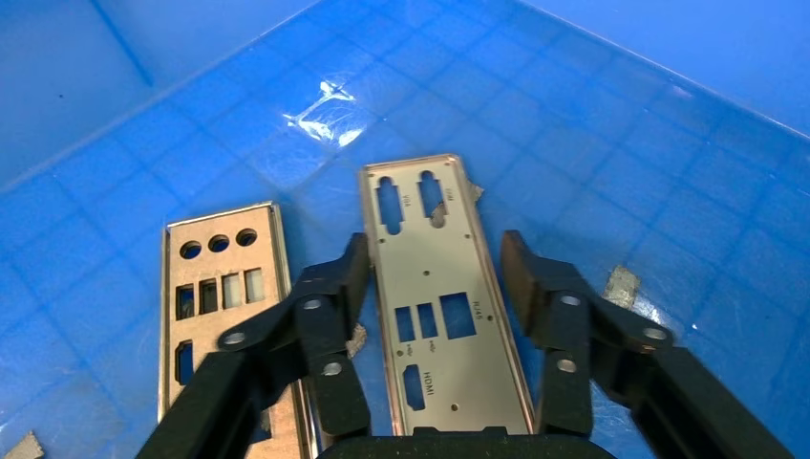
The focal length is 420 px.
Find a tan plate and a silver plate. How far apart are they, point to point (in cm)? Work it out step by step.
Tan plate: at (216, 296), depth ≈ 16.0 cm
Silver plate: at (444, 307), depth ≈ 16.4 cm
Gap across the image ≈ 8.8 cm
Depth gap = 16.4 - 16.0 = 0.4 cm
Straight-line distance = √(gap across the image² + depth gap²) = √(8.8² + 0.4²) = 8.8 cm
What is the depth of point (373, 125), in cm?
20.5
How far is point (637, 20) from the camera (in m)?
0.22
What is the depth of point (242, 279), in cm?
15.9
